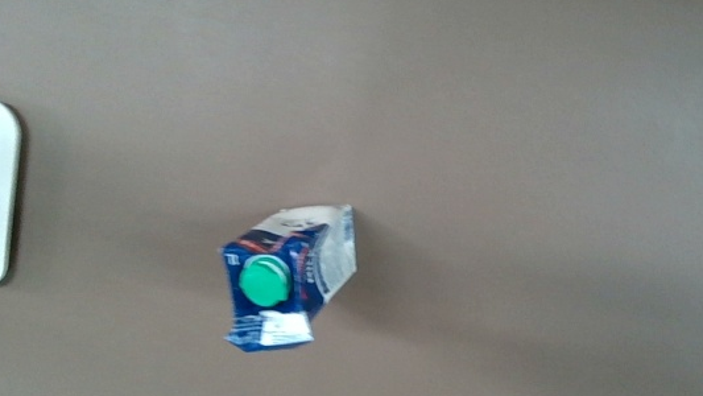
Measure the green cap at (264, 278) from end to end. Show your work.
True span ~ 3.5 cm
Opposite edges: (264, 255), (264, 306)
Span in pixels = 306 - 255 = 51 px
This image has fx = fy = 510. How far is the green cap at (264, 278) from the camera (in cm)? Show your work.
Distance from the camera = focal length * true span / span in pixels = 510 * 3.5 / 51 = 35.0 cm
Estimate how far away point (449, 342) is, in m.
0.538
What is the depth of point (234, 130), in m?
0.529
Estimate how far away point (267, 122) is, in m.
0.523
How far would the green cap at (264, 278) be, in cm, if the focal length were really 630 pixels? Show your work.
Distance from the camera = focal length * true span / span in pixels = 630 * 3.5 / 51 = 43.2 cm
